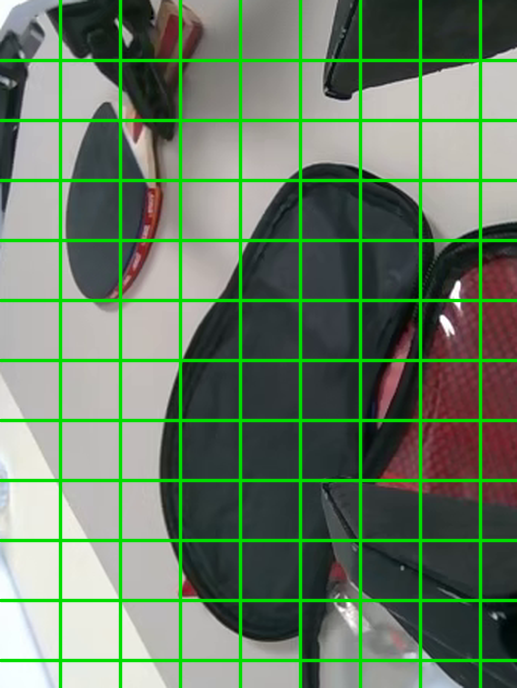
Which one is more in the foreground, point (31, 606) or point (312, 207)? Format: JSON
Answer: {"result": "point (312, 207)"}
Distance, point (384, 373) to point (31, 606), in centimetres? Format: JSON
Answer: {"result_cm": 60.9}
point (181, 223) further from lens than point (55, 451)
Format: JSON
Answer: {"result": false}
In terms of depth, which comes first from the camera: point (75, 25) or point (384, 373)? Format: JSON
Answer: {"result": "point (384, 373)"}
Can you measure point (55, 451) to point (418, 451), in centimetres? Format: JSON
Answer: {"result_cm": 46.8}
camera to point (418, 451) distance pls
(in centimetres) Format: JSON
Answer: {"result_cm": 24.3}
